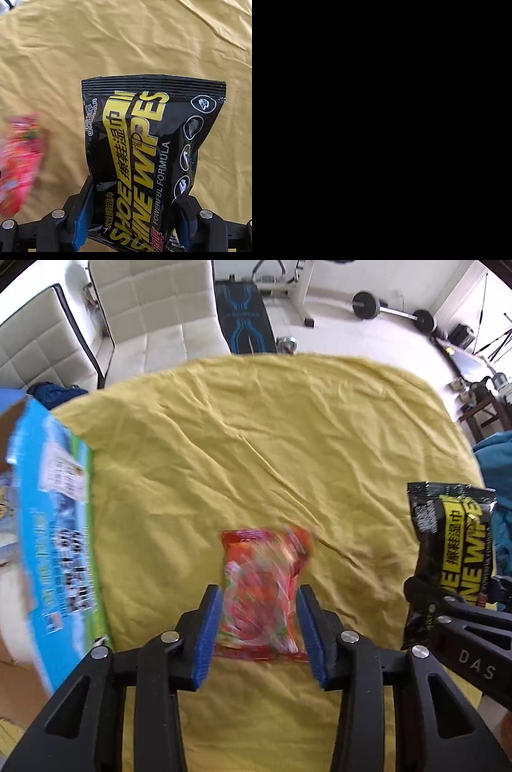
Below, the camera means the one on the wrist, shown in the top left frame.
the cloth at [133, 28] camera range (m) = 0.187
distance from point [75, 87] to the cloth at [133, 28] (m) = 0.098
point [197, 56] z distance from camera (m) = 0.178
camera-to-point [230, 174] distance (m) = 0.169
